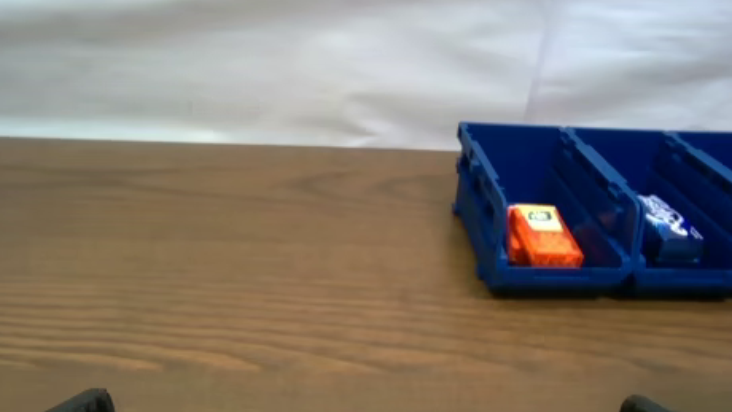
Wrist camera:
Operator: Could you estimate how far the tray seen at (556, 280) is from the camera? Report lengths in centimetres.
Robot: About 36.8 centimetres
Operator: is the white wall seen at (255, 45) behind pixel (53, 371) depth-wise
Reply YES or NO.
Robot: YES
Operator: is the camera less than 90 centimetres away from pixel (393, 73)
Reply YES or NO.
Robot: YES
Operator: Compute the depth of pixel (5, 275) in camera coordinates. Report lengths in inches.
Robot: About 14.8 inches
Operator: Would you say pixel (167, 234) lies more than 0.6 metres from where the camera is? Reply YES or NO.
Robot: NO
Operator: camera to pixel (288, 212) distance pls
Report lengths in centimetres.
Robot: About 48.2 centimetres
